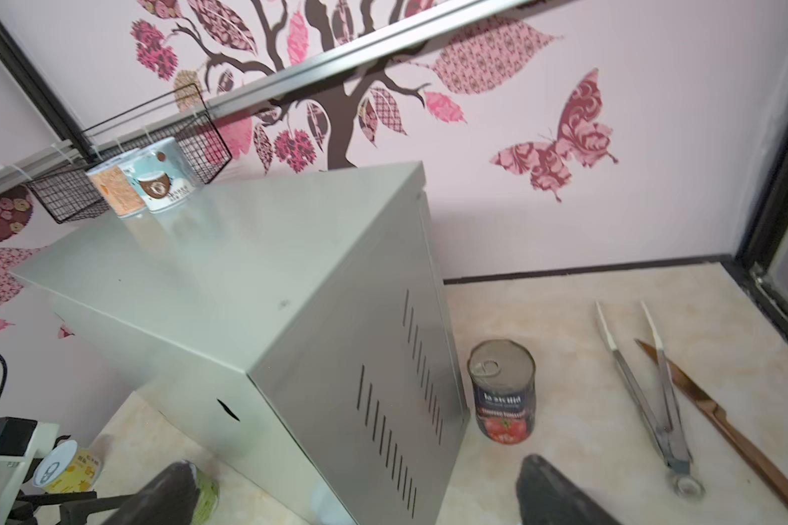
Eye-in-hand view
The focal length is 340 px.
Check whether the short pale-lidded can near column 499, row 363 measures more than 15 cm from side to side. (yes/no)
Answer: No
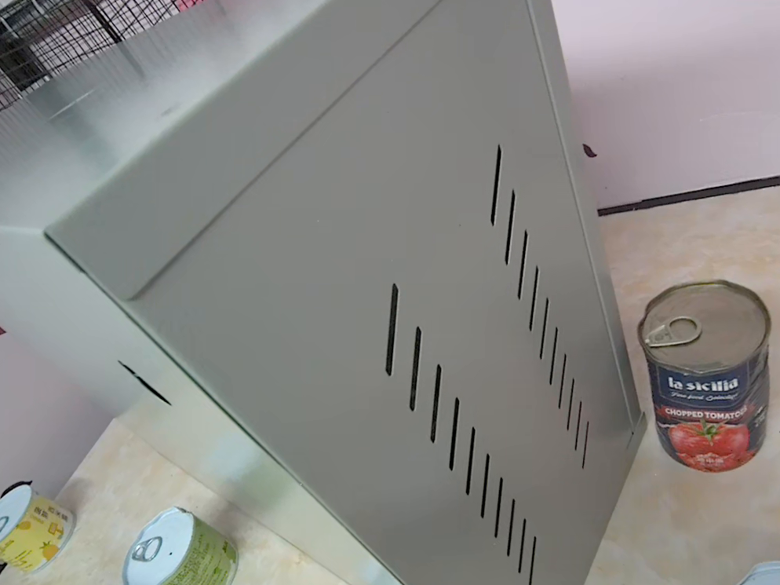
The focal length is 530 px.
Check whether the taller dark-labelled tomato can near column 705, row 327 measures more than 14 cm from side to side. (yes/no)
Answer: No
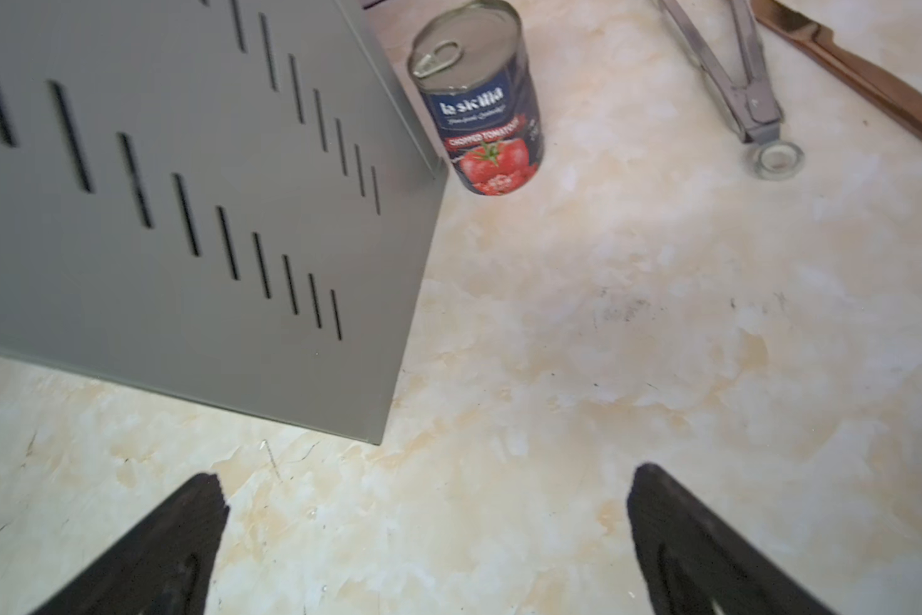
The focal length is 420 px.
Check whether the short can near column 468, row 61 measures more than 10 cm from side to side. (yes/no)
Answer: No
